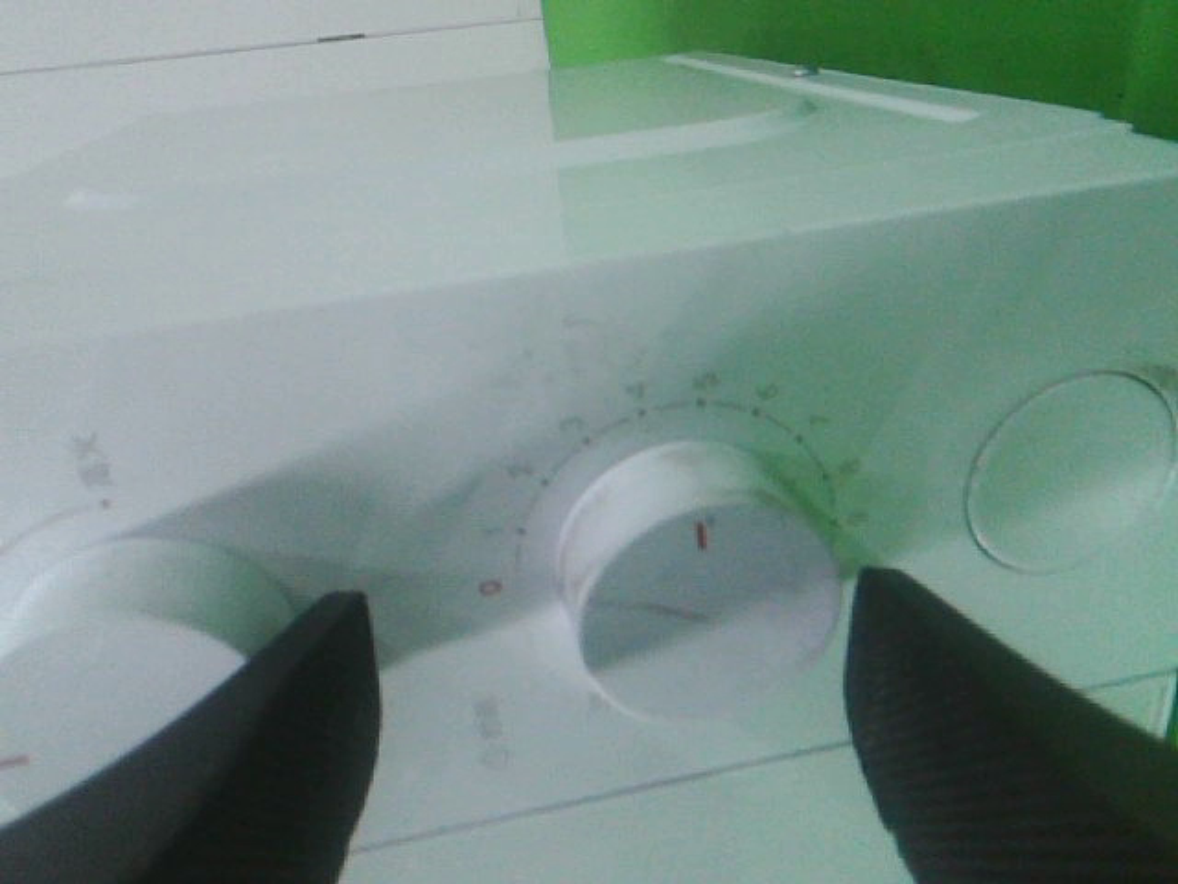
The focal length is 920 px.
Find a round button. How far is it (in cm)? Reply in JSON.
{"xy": [1072, 470], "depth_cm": 14.0}
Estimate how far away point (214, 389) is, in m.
0.116
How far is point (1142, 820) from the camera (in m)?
0.070
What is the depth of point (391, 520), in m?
0.126
